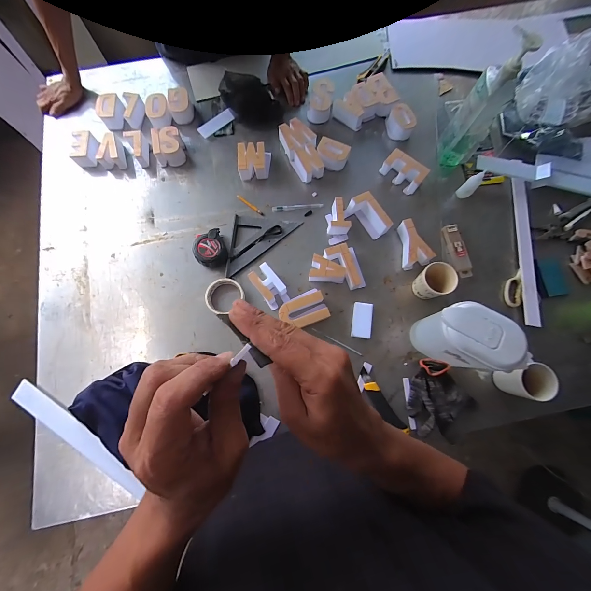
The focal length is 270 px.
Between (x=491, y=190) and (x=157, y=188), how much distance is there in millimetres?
946

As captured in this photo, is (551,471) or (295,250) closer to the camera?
(295,250)

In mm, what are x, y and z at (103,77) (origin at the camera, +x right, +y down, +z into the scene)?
(-607, -690, 865)

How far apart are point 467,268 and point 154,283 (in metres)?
0.794

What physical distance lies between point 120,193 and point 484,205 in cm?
102.2

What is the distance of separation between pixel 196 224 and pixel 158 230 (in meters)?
0.102

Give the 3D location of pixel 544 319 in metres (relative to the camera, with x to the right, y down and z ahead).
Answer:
(0.595, 0.058, 0.653)

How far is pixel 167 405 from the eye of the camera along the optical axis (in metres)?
0.148

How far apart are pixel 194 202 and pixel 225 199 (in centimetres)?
8.5

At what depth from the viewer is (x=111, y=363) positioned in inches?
25.47

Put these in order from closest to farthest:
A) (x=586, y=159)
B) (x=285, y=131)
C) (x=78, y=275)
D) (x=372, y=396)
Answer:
(x=372, y=396)
(x=78, y=275)
(x=285, y=131)
(x=586, y=159)

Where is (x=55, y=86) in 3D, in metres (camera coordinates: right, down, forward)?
(-0.721, -0.628, 0.824)

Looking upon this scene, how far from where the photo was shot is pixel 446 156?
77.0 cm

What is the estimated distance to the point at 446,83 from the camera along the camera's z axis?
89.0 cm

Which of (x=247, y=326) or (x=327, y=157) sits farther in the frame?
(x=327, y=157)

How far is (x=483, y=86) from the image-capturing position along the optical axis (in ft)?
2.018

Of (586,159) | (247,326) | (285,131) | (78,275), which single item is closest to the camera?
(247,326)

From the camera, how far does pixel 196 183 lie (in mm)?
776

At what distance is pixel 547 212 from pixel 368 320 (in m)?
0.636

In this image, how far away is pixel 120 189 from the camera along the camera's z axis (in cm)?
78.5

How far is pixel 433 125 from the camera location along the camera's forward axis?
837mm

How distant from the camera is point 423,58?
87.4 centimetres
